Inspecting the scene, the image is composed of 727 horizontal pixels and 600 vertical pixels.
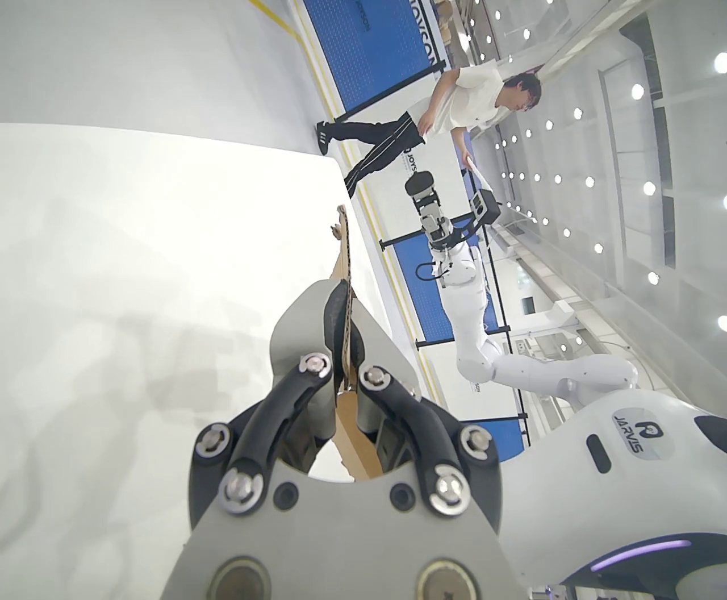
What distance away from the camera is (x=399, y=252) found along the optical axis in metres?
3.431

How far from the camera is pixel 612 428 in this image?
0.399 m

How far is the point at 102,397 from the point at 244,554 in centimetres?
21.3

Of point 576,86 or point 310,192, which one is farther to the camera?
point 576,86

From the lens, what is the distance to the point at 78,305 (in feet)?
0.607

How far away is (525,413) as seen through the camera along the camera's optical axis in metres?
3.399

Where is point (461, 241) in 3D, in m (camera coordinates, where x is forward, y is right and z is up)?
(0.591, 0.249, 0.139)

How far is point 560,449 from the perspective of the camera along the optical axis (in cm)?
45.9

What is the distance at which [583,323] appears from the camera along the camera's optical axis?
4.564 metres

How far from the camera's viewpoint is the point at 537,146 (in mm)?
5026

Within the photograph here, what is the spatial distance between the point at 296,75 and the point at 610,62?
3.802 m

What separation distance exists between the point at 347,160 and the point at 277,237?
2994 millimetres

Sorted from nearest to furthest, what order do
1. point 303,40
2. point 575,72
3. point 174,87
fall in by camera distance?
1. point 174,87
2. point 303,40
3. point 575,72

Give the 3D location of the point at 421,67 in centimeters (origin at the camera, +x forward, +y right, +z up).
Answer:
(251.2, 70.8, 229.0)

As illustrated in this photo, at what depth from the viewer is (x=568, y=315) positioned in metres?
4.785

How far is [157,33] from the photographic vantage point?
1027 mm

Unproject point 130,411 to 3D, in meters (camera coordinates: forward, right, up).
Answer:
(0.202, -0.168, -0.082)

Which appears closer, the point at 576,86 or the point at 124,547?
the point at 124,547

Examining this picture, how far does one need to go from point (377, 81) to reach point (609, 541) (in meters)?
3.508

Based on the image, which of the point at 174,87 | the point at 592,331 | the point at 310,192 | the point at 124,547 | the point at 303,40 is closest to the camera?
the point at 124,547

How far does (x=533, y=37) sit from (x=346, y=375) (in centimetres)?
579.8

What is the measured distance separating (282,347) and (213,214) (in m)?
0.288
